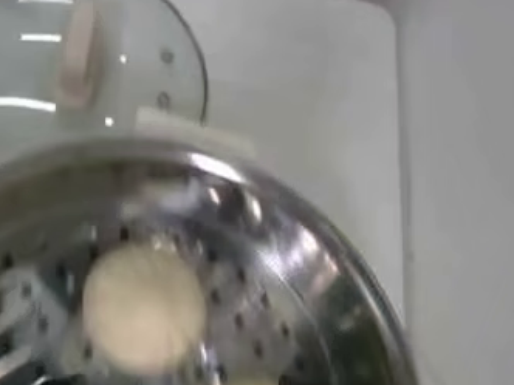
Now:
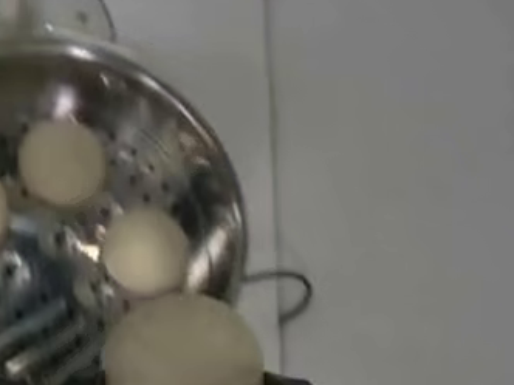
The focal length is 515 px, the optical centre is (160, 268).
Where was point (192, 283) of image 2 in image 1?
out of view
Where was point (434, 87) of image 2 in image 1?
out of view
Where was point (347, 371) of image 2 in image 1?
out of view
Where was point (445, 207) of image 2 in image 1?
out of view
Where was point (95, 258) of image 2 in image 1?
out of view
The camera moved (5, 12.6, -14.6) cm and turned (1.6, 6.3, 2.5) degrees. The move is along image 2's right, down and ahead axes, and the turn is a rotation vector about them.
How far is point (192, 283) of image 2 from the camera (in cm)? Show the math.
Match in image 1: out of view, so can't triangulate
Depth ≈ 42.8 cm
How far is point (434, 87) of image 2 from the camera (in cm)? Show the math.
Match in image 1: out of view, so can't triangulate
Depth ≈ 46.7 cm
